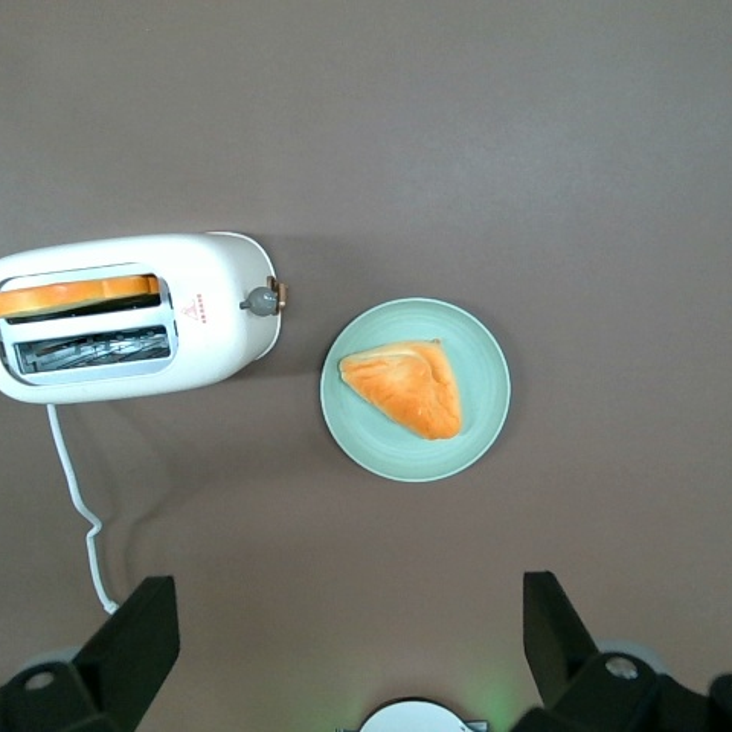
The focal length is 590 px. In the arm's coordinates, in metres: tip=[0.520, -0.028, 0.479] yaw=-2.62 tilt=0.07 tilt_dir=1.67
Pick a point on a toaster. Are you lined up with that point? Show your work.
Toaster: pixel (133, 316)
Spot straight below the gripper: (398, 330)
Offset right in the image ~ -0.209 m
Offset up in the image ~ 0.036 m
Image right, in the arm's axes = (cos(yaw), sin(yaw)) = (cos(-2.62), sin(-2.62)) = (-0.867, -0.498)
Image up, in the arm's axes = (-sin(yaw), cos(yaw)) = (0.498, -0.867)
Move = offset right * image right + offset up * image up = -0.209 * (-0.867, -0.498) + 0.036 * (0.498, -0.867) = (0.199, 0.073) m
New position = tip + move = (0.520, -0.028) + (0.199, 0.073) = (0.719, 0.045) m
Length of the move = sqrt(0.199**2 + 0.073**2) = 0.212 m
Lined up (within 0.02 m)? 0.212 >= 0.02, so no
